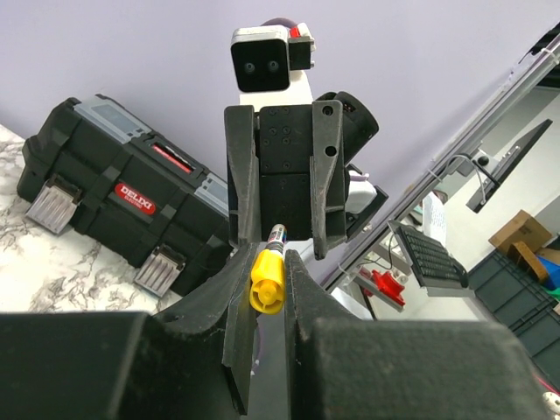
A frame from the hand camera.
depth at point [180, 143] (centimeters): 80
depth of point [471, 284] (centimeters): 269
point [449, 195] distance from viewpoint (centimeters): 345
